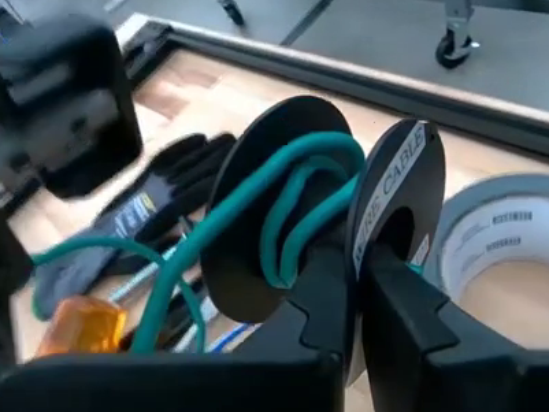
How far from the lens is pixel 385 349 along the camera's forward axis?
8.1 cm

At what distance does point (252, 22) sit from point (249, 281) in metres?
2.412

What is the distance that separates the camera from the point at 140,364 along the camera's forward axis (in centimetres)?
3.5

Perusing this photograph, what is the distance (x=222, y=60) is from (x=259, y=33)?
1.794 m

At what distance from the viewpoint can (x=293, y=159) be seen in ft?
0.401

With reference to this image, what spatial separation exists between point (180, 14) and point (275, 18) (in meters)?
0.831

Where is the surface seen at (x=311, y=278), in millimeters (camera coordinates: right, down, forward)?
(7, 13, 82)

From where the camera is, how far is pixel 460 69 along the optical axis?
1472mm

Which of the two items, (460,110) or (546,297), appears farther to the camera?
(460,110)

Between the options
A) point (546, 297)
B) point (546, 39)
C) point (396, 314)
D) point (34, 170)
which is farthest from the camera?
point (546, 39)

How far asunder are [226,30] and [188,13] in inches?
20.00

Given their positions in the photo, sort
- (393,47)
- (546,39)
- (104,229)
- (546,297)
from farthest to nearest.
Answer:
(393,47)
(546,39)
(104,229)
(546,297)

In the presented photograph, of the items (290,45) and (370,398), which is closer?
(370,398)

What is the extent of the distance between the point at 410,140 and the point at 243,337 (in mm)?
254

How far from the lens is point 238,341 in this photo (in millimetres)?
331

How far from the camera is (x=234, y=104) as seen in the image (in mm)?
503

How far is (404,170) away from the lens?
113mm

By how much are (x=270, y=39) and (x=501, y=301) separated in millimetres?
2096

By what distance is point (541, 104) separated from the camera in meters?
1.246

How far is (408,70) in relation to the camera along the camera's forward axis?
1.588m

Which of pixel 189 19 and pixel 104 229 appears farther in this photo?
pixel 189 19

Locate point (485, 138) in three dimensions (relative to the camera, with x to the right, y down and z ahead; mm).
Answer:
(164, -52, 329)

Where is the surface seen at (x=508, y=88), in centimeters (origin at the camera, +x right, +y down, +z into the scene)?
(74.4, -37.4, 133.5)
